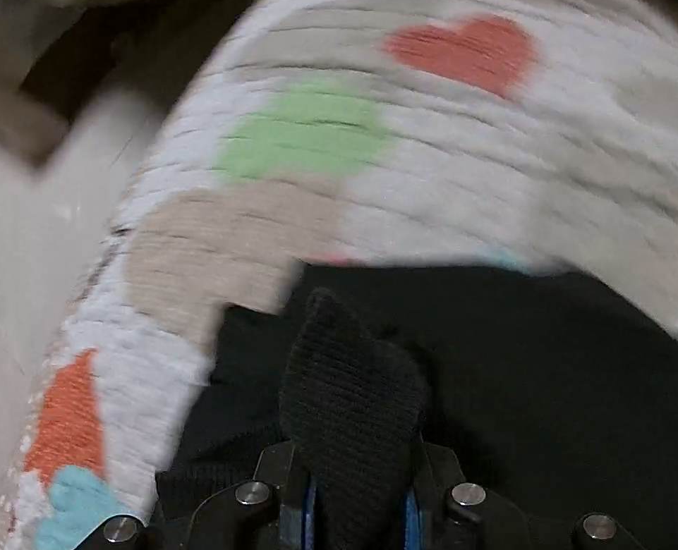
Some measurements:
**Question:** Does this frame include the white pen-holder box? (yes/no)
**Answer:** No.

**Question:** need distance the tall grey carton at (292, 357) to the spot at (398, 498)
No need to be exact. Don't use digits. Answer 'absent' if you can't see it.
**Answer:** absent

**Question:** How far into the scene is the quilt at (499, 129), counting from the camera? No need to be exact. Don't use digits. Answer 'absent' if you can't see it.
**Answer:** Eight inches.

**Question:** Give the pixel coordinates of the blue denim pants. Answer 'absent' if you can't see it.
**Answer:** absent

